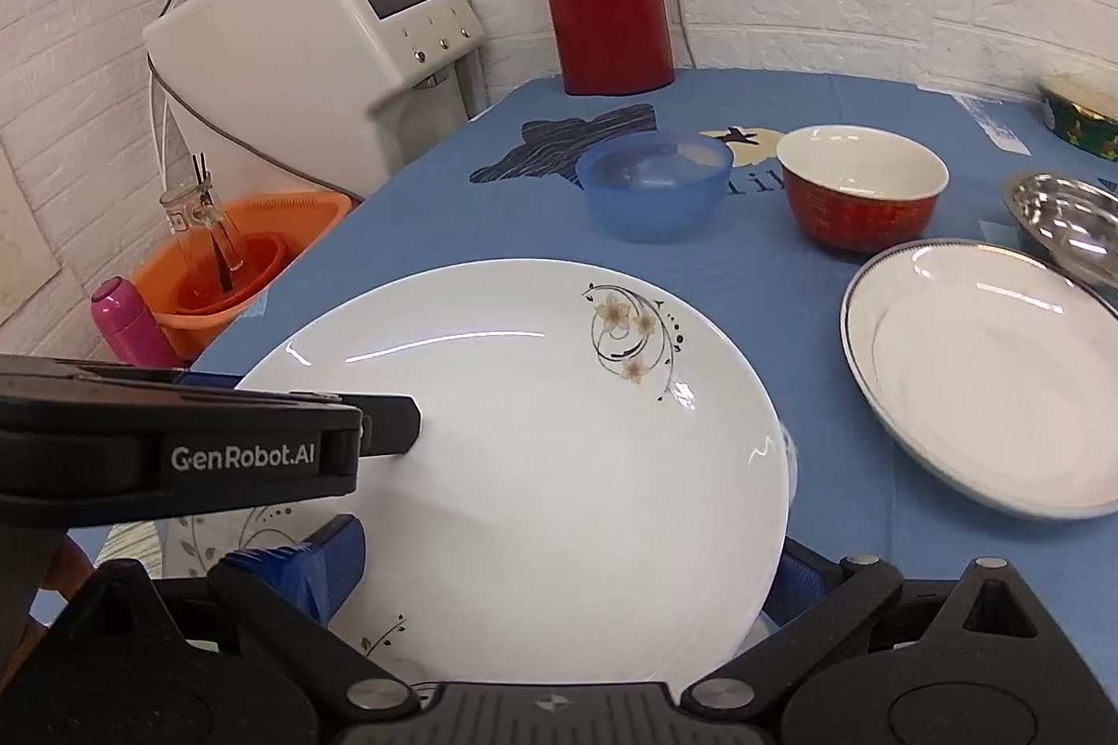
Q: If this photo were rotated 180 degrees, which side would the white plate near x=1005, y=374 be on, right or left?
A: Left.
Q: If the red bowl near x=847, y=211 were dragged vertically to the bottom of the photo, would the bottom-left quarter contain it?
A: No.
